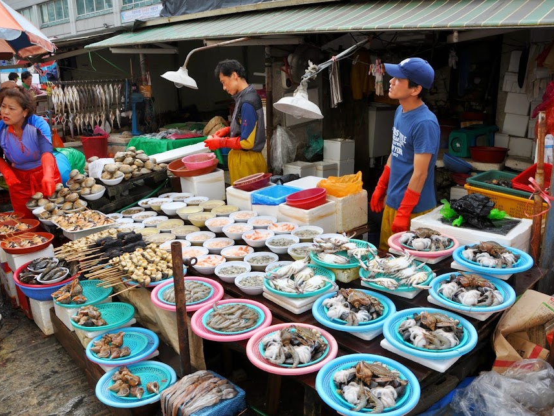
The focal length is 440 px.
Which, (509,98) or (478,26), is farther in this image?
(509,98)

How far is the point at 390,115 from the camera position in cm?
929

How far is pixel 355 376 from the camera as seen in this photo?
2267 millimetres

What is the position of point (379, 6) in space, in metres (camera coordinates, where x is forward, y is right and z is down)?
(5.81, 1.37, -2.69)

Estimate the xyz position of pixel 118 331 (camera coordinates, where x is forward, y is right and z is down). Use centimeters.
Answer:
(351, -128, 100)

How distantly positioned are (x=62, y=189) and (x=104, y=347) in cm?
302

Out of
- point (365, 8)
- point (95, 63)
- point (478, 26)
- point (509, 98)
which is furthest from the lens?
point (95, 63)

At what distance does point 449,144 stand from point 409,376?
21.7ft

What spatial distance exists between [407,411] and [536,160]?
281 centimetres

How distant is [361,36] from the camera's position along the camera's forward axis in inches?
302

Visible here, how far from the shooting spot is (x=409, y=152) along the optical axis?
384 centimetres

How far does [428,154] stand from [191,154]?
3.81 metres

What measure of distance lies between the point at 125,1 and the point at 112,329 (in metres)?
24.1

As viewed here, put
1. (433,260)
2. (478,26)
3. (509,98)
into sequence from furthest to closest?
1. (509,98)
2. (478,26)
3. (433,260)

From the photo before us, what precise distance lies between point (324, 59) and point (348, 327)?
21.8 feet

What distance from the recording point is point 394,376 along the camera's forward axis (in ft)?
7.33

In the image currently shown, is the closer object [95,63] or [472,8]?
[472,8]

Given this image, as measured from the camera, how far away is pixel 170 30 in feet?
29.9

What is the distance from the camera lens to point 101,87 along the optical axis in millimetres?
9701

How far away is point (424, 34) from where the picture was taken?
301 inches

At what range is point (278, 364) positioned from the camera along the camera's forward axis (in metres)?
2.38

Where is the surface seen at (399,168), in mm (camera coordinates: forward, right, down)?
(3968, 1116, -358)

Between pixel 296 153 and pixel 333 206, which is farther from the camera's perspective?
pixel 296 153
